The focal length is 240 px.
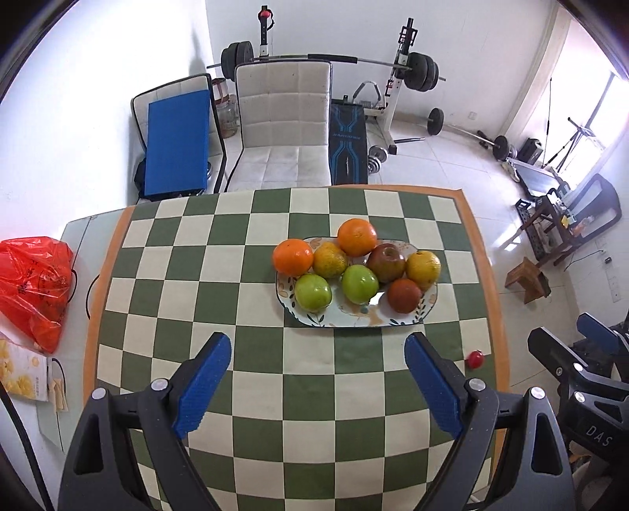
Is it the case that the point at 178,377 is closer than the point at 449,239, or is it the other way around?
the point at 178,377

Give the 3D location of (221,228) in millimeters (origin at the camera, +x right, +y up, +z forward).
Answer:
(-187, 77, 448)

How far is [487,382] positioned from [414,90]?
2.33 metres

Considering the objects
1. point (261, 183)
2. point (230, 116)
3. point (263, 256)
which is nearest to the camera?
point (263, 256)

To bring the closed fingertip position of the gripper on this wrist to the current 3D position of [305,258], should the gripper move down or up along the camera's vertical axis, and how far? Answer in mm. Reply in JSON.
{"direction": "up", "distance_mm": 48}

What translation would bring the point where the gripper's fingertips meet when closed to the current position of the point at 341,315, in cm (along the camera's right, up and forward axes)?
(4.0, -4.1, 24.3)

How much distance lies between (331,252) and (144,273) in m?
0.37

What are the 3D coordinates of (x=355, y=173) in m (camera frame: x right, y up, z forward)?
(0.237, 0.564, 1.370)

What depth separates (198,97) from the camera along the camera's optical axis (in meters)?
0.69

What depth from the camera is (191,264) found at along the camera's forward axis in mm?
411

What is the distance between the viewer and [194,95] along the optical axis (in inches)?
27.02

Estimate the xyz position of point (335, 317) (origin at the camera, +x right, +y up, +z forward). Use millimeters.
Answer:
(30, -78, 370)

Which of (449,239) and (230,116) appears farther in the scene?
(230,116)

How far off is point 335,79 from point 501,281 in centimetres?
198.4

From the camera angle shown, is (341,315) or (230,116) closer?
(341,315)

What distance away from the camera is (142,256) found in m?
0.41

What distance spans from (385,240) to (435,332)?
0.19m

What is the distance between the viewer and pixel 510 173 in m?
1.75

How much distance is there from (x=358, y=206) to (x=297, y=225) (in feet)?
0.44

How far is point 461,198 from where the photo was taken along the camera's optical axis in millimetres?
518

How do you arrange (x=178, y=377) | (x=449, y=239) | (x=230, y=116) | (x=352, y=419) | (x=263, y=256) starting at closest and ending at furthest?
(x=178, y=377) < (x=352, y=419) < (x=263, y=256) < (x=449, y=239) < (x=230, y=116)

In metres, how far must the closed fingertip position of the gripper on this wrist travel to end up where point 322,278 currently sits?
0.25

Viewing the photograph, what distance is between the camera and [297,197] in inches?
19.14

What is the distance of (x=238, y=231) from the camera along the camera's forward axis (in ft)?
1.46

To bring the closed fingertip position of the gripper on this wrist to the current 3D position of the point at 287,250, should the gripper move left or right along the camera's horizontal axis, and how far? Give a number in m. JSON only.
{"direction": "left", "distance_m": 0.041}

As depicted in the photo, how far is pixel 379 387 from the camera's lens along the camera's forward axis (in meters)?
0.34

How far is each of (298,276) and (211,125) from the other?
2.961 ft
